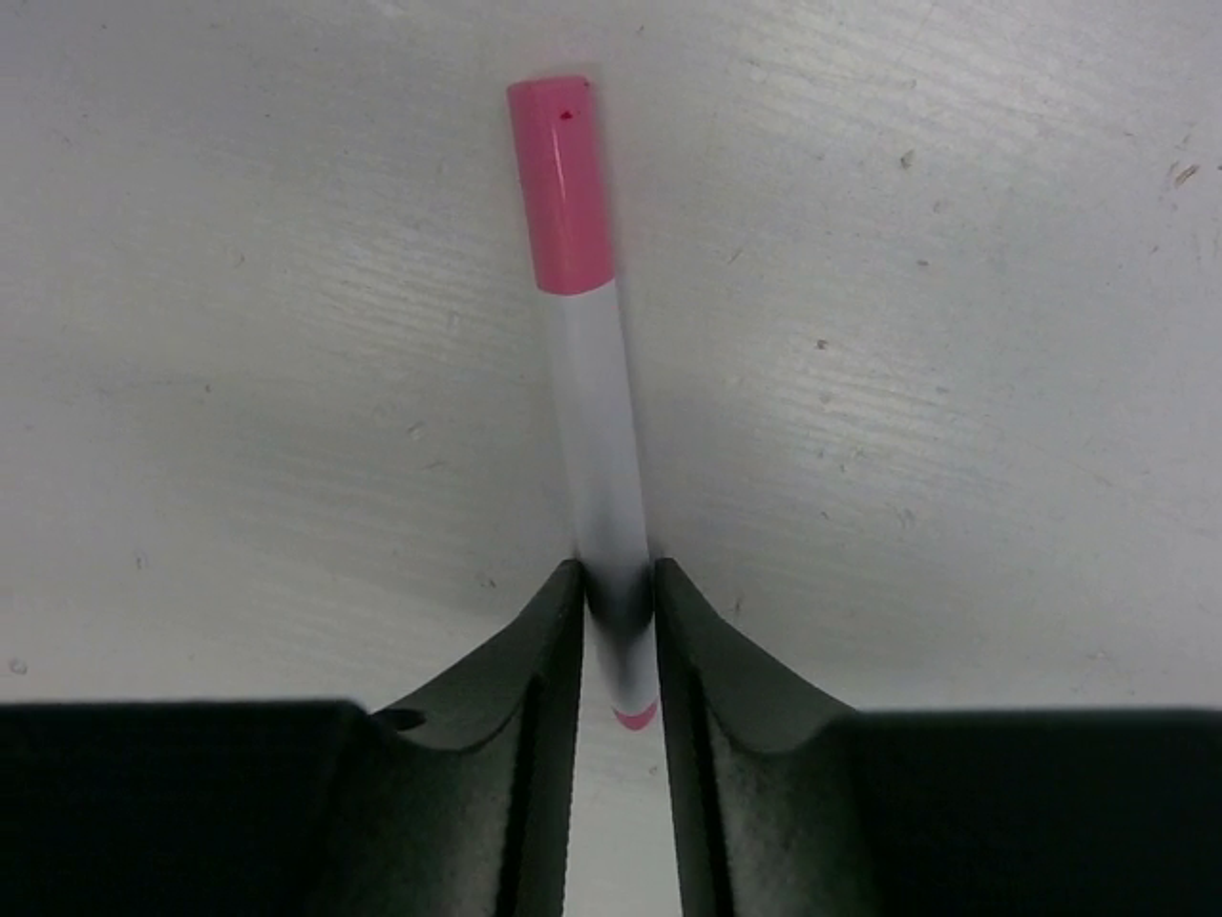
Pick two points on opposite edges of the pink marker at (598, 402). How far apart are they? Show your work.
True size ≈ 1.2 cm
Edge pixels: (558, 408), (628, 399)
Size in pixels = sqrt((628 - 558)^2 + (408 - 399)^2) = 71 px
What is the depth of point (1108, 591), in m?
0.150
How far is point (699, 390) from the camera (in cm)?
13.2
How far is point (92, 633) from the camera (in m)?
0.159
